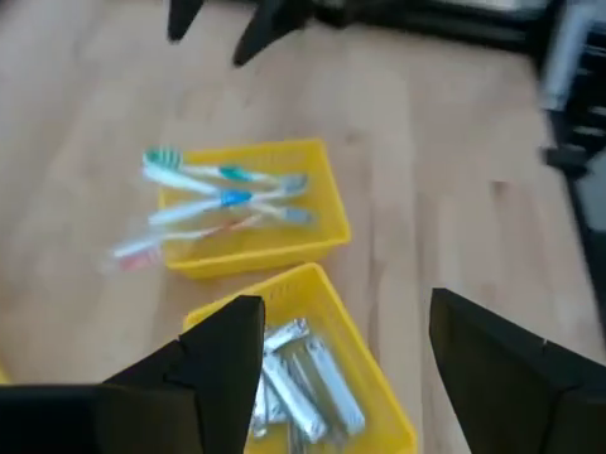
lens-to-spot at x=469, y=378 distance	3 in
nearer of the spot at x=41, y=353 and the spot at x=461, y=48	The spot at x=41, y=353
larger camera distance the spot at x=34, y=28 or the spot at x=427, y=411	The spot at x=34, y=28
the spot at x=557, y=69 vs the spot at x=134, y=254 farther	The spot at x=557, y=69
